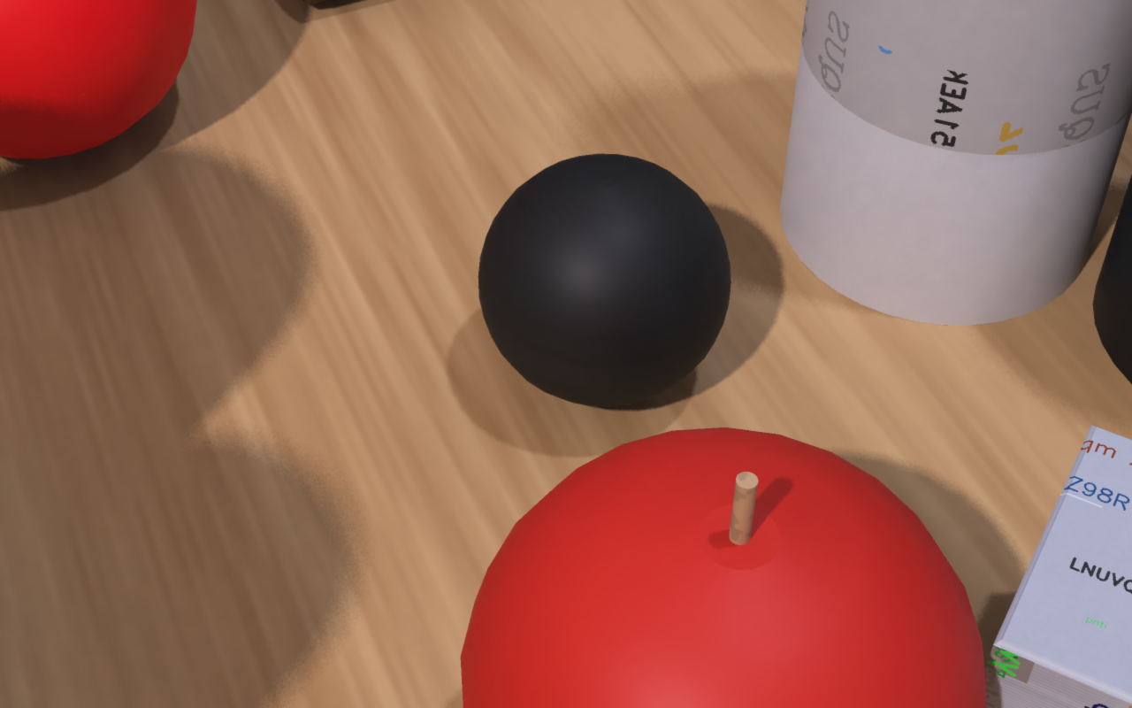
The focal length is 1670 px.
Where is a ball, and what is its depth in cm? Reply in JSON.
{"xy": [604, 280], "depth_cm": 26.2}
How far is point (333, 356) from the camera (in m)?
0.30
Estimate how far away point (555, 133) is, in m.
0.35
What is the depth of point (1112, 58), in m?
0.27
